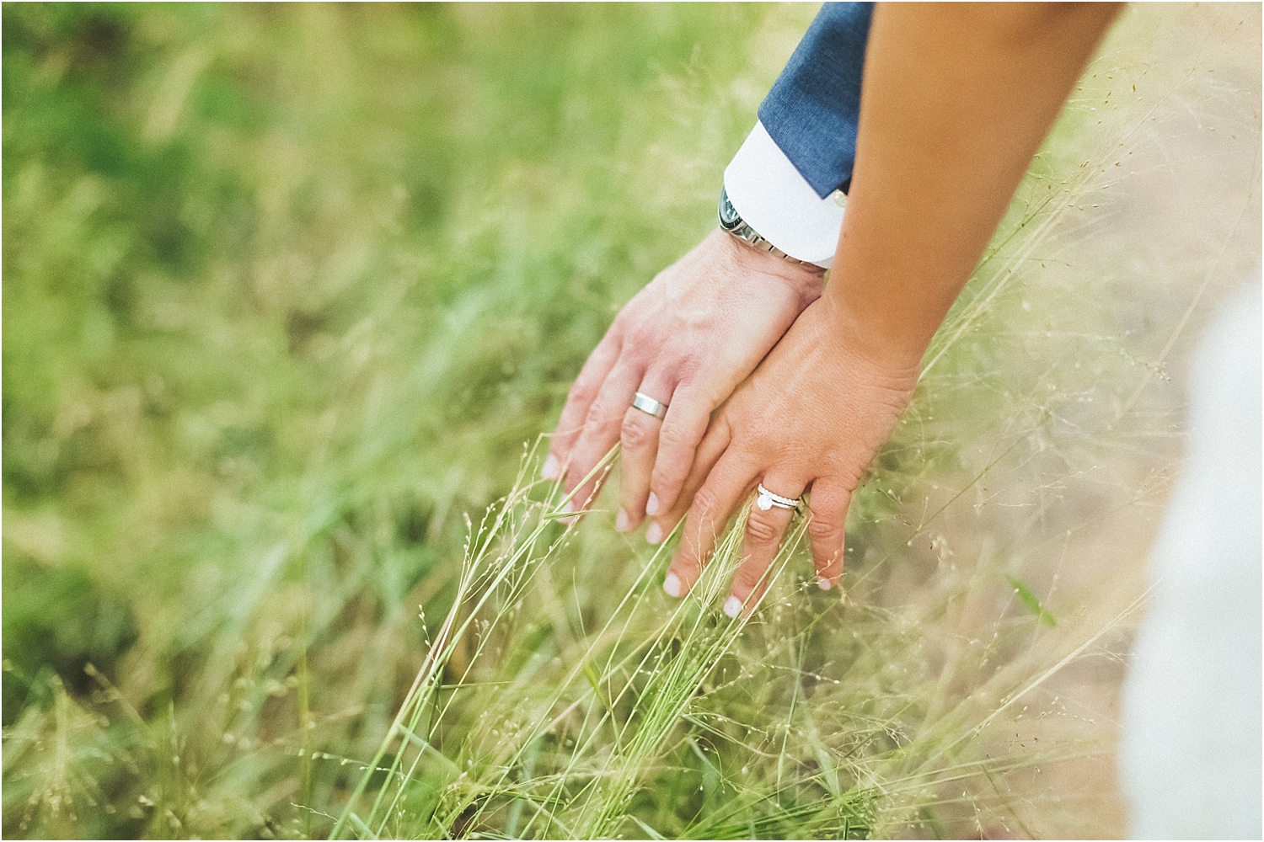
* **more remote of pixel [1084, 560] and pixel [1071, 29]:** Pixel [1084, 560]
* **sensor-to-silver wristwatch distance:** 44.8 centimeters
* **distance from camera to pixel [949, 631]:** 45.4 centimeters
